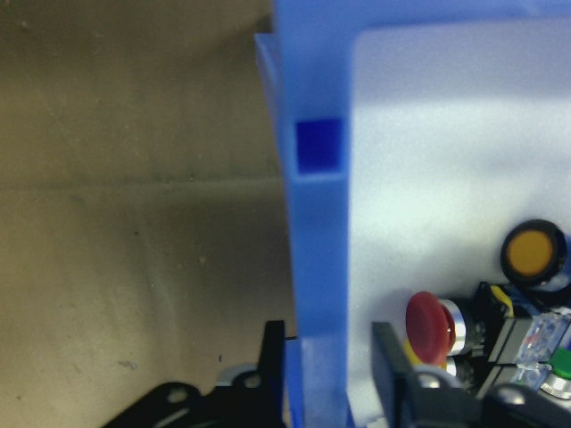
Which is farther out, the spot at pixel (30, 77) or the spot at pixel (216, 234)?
spot at pixel (216, 234)

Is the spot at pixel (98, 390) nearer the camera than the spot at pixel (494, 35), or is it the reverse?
spot at pixel (494, 35)

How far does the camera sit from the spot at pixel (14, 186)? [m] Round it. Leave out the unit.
0.21

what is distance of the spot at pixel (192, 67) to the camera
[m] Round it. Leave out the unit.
0.19

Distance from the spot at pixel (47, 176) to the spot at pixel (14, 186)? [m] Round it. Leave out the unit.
0.02

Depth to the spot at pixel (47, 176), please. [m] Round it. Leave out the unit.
0.21

